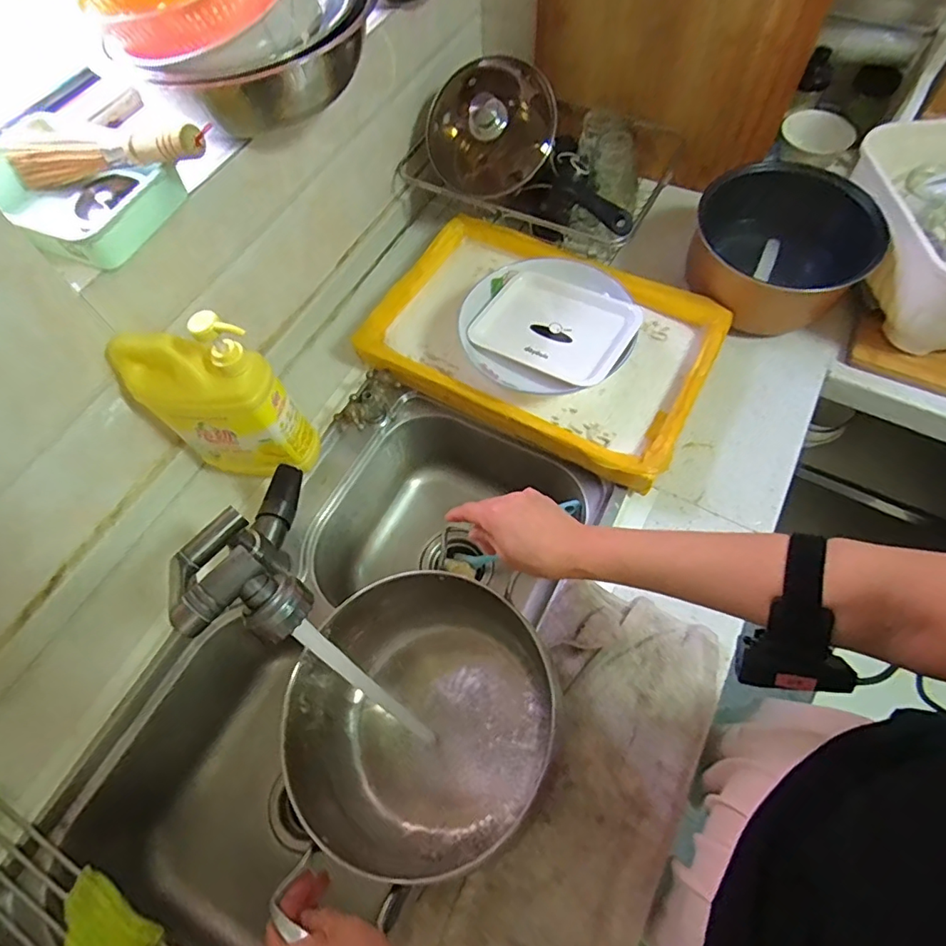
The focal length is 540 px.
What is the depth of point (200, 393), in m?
0.550
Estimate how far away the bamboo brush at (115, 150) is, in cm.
51.6
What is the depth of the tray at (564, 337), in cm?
69.0
